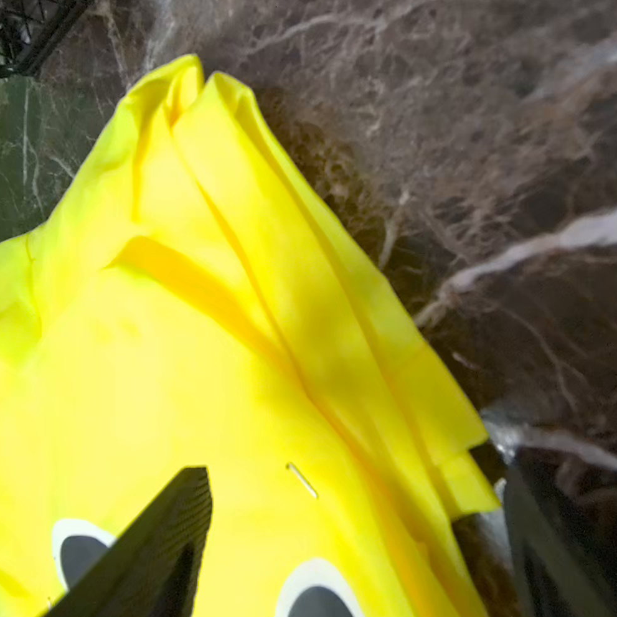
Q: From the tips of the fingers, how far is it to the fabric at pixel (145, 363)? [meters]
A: 0.080 meters
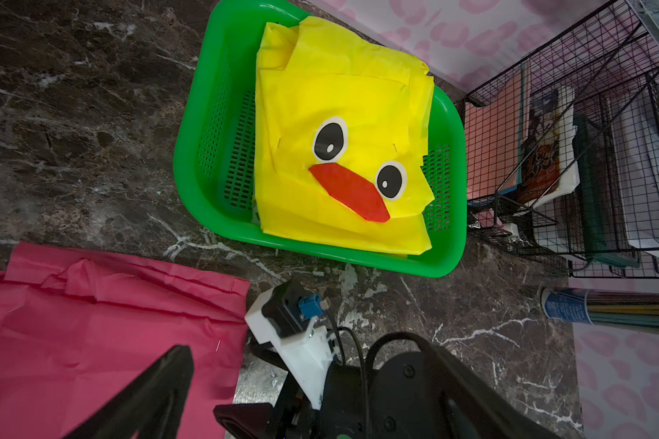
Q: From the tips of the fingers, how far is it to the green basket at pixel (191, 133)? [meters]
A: 0.210 meters
